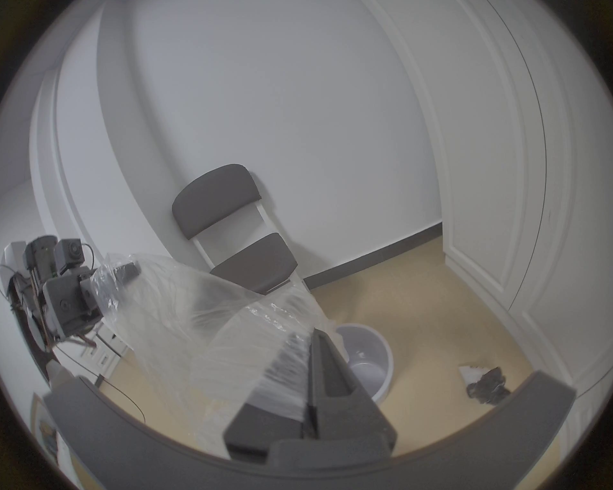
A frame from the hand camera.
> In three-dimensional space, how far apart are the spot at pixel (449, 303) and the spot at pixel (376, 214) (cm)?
51.6 centimeters
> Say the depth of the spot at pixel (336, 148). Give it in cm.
63.8 centimeters
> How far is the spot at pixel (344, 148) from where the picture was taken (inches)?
25.1 inches
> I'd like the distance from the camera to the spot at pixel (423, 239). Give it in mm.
836 millimeters
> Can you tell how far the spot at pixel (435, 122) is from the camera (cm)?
36.4 centimeters
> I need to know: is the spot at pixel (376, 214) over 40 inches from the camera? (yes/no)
no
